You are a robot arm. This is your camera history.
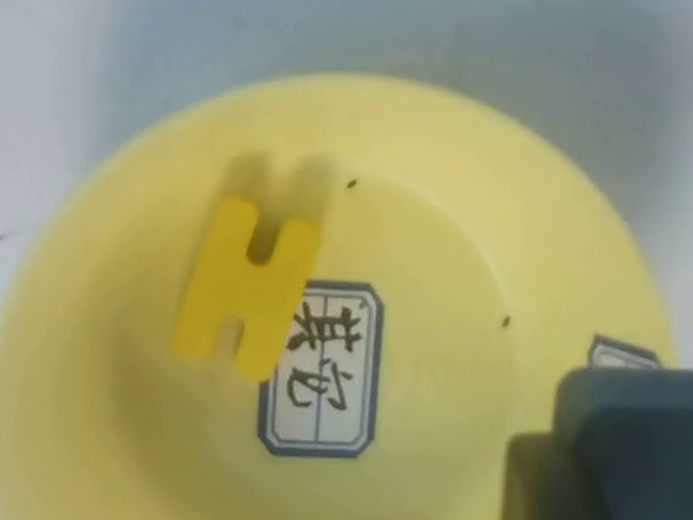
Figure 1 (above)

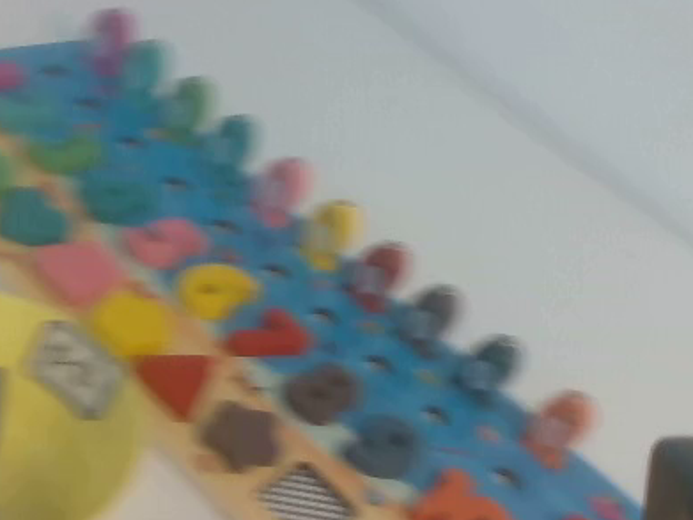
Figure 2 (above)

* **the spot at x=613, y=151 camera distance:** 755 mm
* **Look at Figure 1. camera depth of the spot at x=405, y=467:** 233 mm
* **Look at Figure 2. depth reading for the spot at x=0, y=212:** 489 mm
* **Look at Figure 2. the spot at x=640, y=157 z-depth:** 748 mm
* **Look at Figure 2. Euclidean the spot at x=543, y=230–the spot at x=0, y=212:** 342 mm
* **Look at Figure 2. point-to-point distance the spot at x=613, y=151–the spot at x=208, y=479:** 452 mm
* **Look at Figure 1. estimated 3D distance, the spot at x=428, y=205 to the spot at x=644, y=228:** 51 mm
